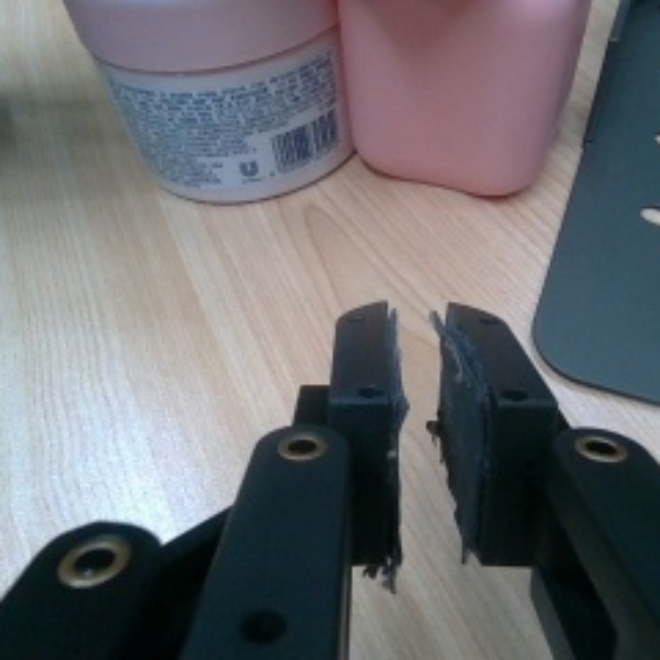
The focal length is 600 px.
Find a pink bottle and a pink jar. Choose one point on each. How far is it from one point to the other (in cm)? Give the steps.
Pink bottle: at (460, 64), depth ≈ 16.9 cm
Pink jar: at (221, 67), depth ≈ 17.1 cm
Offset across the image ≈ 6.8 cm
Depth offset = 17.1 - 16.9 = 0.2 cm
Straight-line distance = √(offset across the image² + depth offset²) = √(6.8² + 0.2²) = 6.8 cm
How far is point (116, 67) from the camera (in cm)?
17.9
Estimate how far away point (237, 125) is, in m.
0.19
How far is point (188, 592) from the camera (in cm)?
6.1
